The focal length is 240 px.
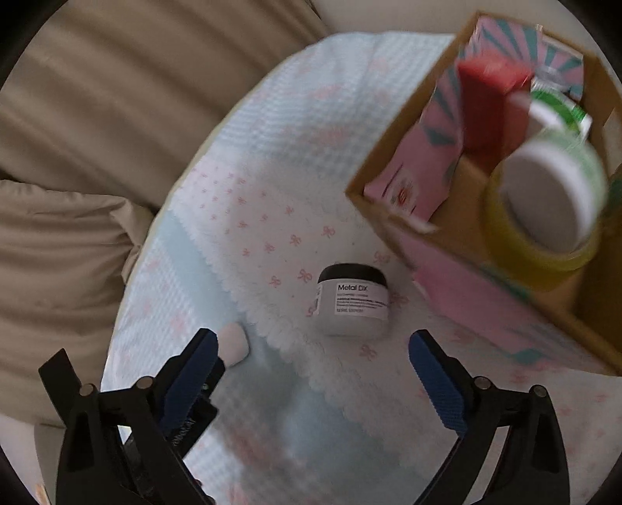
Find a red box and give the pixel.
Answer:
(490, 89)

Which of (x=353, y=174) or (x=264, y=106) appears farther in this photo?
(x=264, y=106)

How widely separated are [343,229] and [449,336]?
13.7cm

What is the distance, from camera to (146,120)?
443mm

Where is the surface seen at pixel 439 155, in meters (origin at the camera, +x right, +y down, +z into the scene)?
(0.098, -0.084, 0.149)

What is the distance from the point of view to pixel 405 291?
0.181m

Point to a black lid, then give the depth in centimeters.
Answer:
[353, 272], 16.7 centimeters

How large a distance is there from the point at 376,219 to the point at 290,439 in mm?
210

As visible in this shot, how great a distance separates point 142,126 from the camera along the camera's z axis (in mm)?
446

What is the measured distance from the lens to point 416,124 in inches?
4.69

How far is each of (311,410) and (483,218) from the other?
0.218 metres

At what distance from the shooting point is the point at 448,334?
153 millimetres

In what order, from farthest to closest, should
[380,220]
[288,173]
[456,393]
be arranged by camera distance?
[288,173] > [380,220] > [456,393]

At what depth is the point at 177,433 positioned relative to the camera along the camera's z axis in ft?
0.333

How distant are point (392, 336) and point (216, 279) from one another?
236mm

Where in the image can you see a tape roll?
(534, 247)

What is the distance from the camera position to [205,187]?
15.98 inches

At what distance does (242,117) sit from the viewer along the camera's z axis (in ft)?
1.402

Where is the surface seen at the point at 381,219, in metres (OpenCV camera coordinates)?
(0.033, -0.022, 0.109)

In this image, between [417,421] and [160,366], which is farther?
[160,366]
